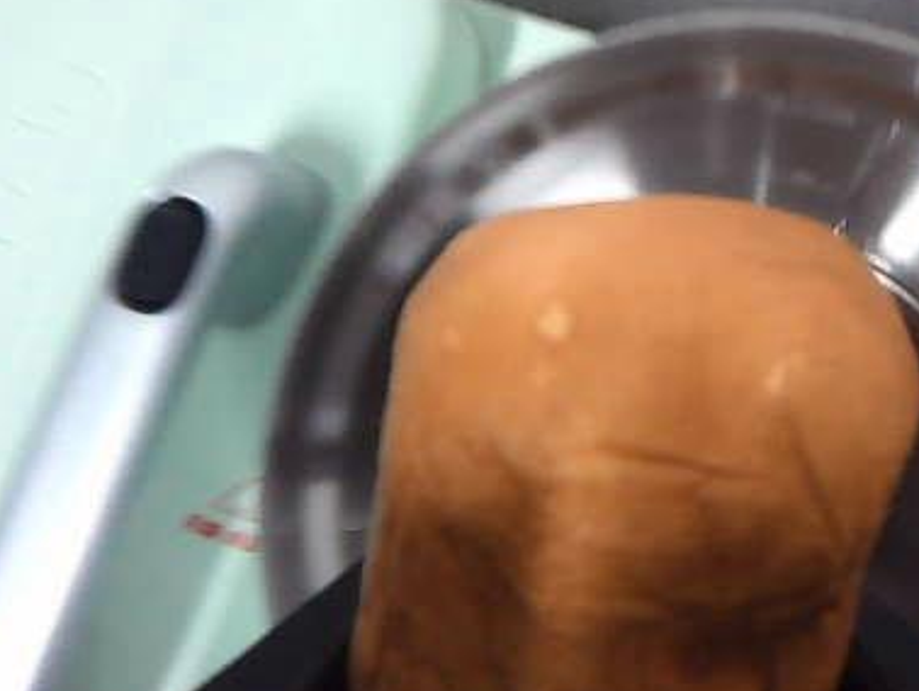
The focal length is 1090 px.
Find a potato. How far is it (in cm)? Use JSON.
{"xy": [630, 531], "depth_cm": 8.5}
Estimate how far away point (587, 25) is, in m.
0.34
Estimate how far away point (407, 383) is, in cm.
9.3
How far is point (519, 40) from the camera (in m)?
0.28
